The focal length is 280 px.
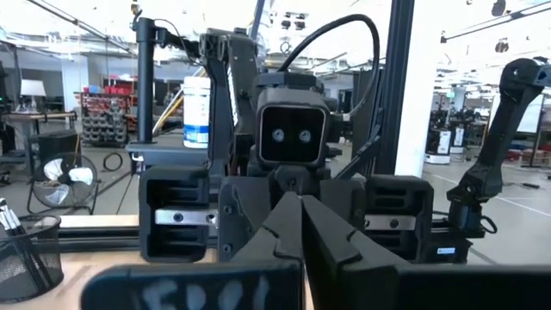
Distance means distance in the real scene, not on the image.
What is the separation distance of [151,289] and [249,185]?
0.135 metres

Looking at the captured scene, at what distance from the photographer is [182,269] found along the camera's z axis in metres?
0.036

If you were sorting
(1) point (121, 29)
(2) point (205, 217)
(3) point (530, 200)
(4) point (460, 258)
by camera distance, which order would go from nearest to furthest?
1. (2) point (205, 217)
2. (4) point (460, 258)
3. (3) point (530, 200)
4. (1) point (121, 29)

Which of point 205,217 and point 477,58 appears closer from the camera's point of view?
point 205,217

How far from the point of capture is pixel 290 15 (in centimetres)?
444.6

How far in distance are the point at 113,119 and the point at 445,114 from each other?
5751mm

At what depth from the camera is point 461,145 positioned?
5.030 meters

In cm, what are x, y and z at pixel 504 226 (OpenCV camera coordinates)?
(218.4, 65.9, 265.1)

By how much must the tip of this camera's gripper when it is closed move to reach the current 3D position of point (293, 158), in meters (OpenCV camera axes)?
(0.001, -0.018, 0.090)

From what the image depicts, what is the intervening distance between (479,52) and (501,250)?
3980 millimetres

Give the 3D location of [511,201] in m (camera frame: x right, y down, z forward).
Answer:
(2.875, 0.546, 3.388)

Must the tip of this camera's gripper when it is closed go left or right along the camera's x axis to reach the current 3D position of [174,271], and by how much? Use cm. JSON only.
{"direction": "left", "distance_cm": 2.3}

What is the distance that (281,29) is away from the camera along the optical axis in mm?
4500

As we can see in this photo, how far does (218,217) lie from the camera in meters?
0.169

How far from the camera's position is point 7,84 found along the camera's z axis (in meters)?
3.443

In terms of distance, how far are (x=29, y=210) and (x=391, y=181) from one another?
10.855ft

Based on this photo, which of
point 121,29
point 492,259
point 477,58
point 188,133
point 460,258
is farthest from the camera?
point 477,58

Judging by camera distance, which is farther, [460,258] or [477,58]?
[477,58]

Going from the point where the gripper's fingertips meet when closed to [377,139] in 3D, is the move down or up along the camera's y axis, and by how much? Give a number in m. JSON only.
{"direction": "up", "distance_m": 0.055}

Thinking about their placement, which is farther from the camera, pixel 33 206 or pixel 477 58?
pixel 477 58

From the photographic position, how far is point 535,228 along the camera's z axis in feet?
8.649

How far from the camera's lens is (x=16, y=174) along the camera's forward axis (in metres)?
3.255

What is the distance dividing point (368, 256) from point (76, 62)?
5557 millimetres

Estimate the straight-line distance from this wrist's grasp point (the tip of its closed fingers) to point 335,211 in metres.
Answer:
0.068

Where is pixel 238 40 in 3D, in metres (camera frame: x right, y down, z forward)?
(-0.063, -0.184, 0.436)

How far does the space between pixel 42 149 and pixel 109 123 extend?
1.427 meters

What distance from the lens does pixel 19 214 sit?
95.36 inches
